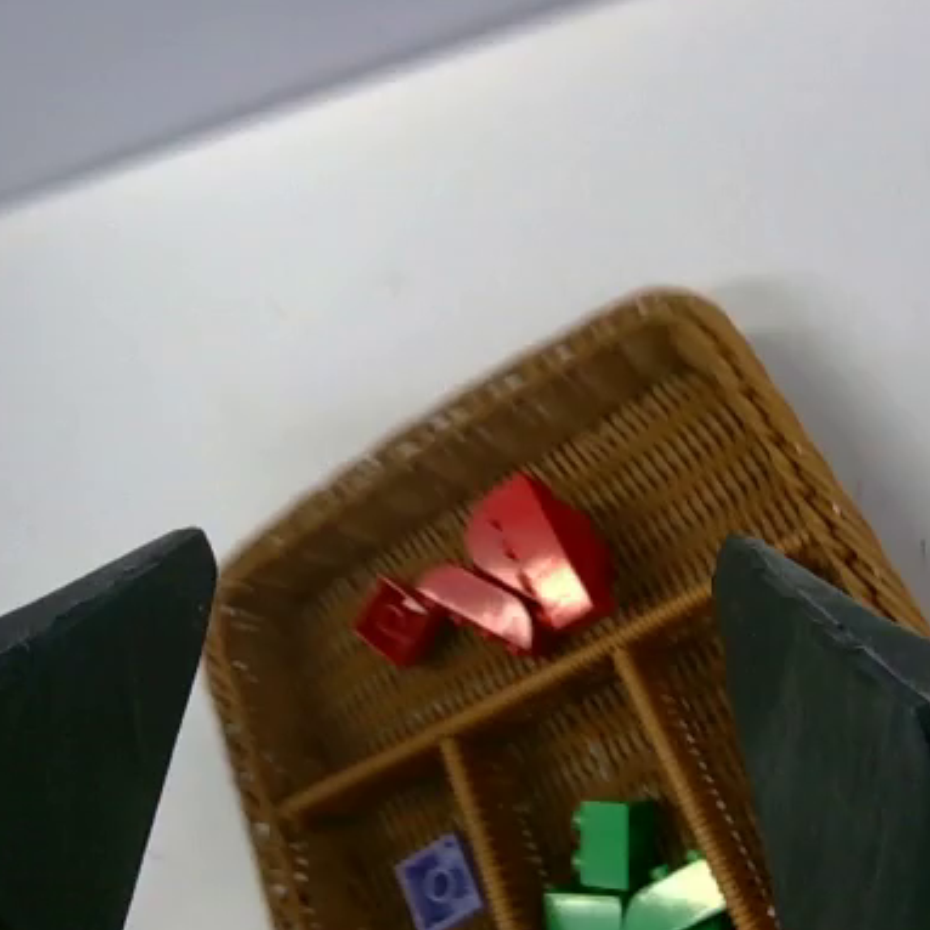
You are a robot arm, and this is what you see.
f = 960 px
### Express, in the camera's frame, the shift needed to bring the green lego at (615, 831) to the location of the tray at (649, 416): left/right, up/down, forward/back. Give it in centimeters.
2.5 cm to the right, 16.4 cm up, 7.2 cm forward

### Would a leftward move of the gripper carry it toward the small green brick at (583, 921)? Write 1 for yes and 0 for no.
0

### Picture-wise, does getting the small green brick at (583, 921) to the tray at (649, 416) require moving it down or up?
up

